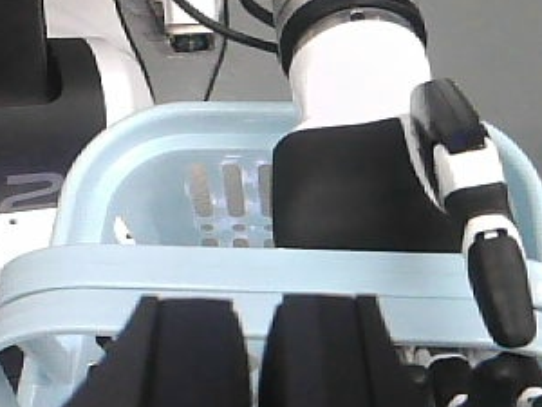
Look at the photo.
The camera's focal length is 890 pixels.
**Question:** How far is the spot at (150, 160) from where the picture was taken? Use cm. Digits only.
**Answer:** 41.3

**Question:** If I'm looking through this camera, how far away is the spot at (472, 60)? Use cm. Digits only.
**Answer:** 178.4

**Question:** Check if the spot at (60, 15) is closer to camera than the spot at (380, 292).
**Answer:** No.

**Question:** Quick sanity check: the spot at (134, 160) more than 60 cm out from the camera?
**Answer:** No.

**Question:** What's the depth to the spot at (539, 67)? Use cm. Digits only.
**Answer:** 184.5

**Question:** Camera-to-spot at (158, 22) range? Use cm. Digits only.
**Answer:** 154.6

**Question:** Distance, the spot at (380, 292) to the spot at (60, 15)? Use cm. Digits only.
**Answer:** 87.4

